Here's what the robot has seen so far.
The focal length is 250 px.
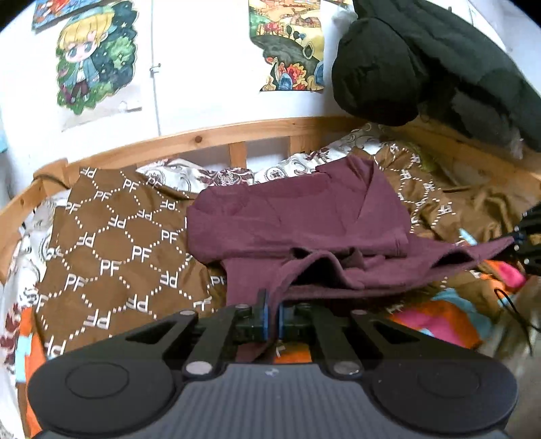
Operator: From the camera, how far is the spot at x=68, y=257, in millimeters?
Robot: Approx. 297 mm
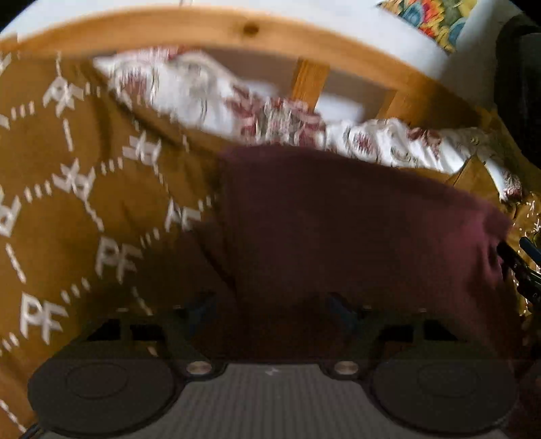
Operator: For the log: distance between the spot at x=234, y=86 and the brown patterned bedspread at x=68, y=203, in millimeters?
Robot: Approx. 260 mm
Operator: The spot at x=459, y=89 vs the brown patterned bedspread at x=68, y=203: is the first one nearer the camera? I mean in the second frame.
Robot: No
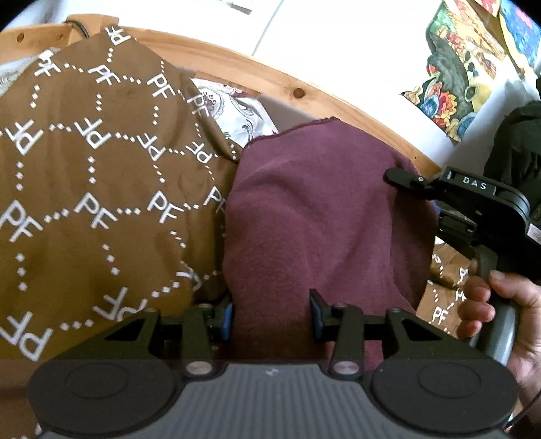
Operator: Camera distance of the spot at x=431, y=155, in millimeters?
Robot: Approx. 549 mm
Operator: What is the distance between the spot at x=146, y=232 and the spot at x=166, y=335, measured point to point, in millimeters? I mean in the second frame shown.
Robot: Approx. 127 mm
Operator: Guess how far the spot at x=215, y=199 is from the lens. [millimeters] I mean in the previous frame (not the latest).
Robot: Approx. 223 mm
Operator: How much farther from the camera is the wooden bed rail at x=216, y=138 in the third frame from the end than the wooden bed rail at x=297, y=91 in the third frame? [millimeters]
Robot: 254 mm
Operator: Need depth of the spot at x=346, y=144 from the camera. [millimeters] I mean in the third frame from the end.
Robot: Approx. 721 mm
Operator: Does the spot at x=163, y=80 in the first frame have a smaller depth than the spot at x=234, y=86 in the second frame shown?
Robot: No
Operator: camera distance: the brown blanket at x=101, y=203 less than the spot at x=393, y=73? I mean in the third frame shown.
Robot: Yes
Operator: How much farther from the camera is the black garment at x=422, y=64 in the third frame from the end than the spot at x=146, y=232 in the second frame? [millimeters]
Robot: 250 mm
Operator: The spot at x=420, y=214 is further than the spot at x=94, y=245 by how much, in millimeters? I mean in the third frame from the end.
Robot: Approx. 188 mm
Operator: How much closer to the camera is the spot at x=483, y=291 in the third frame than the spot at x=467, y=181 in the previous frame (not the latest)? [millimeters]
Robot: 176 mm
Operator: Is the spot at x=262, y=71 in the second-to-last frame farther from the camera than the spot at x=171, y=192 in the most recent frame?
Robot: Yes
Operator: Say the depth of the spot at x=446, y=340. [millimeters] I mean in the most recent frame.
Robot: Approx. 61 mm
